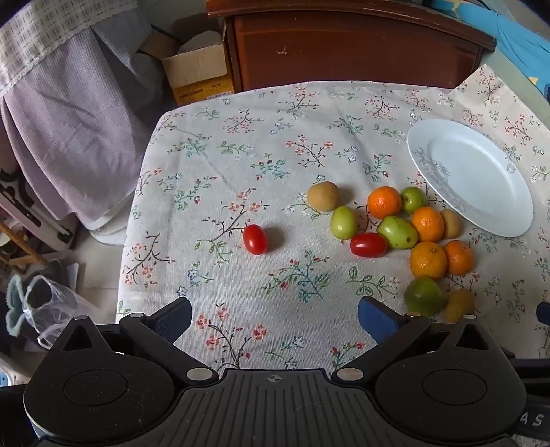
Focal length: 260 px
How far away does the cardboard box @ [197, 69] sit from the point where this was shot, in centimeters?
40.2
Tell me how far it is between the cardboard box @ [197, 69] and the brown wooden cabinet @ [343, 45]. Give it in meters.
0.278
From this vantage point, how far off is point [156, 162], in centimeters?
28.3
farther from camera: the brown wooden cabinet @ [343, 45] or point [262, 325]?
brown wooden cabinet @ [343, 45]
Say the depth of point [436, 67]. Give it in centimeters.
31.0
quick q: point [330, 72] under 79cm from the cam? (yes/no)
yes
